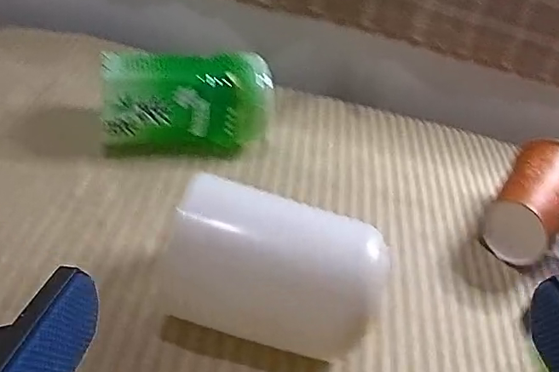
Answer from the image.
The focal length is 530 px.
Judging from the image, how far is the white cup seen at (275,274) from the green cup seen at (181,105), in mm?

158 millimeters

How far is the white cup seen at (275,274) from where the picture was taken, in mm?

216 millimeters

